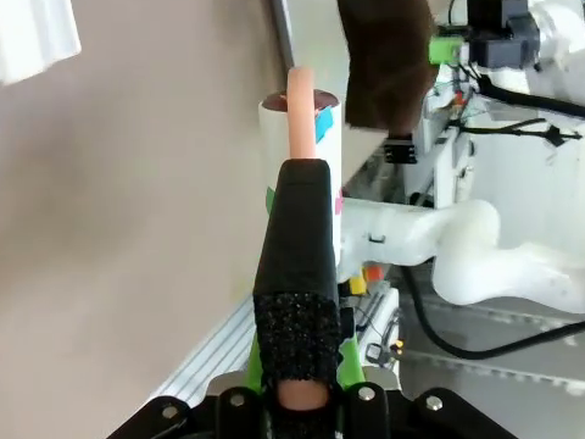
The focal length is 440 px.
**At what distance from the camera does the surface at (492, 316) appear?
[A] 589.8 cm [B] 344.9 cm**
B

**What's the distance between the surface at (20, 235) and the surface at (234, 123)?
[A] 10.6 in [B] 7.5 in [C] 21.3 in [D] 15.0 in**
A

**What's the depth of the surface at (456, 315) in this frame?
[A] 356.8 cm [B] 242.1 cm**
A

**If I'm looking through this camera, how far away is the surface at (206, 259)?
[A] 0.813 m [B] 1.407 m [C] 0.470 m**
C

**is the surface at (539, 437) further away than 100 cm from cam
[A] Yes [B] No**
A

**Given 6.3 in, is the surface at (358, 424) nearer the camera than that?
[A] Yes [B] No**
A

